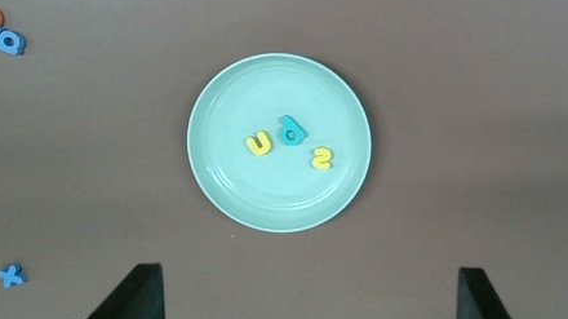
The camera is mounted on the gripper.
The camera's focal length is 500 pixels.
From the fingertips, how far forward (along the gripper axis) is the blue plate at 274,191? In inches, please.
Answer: ~15.6in
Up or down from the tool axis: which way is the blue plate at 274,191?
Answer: down
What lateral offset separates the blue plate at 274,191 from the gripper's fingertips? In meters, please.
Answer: left: 0.069m
